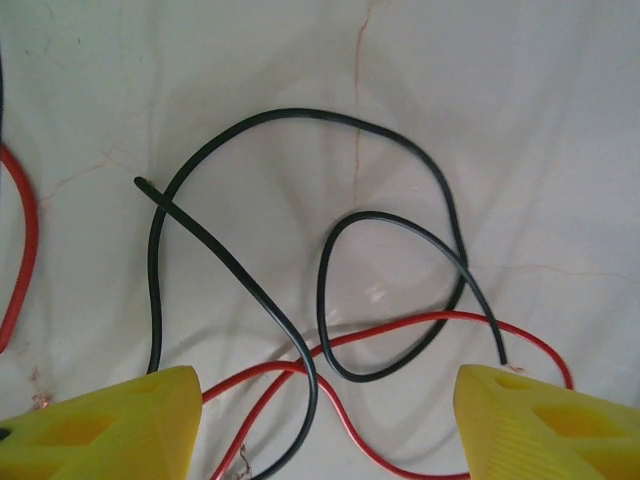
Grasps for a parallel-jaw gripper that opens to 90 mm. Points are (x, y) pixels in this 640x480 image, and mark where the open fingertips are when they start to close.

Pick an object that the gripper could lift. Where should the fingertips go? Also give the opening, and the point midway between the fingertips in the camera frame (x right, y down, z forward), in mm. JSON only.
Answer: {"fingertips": [[435, 296], [495, 262]], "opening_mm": 32, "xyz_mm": [62, 17, 167]}

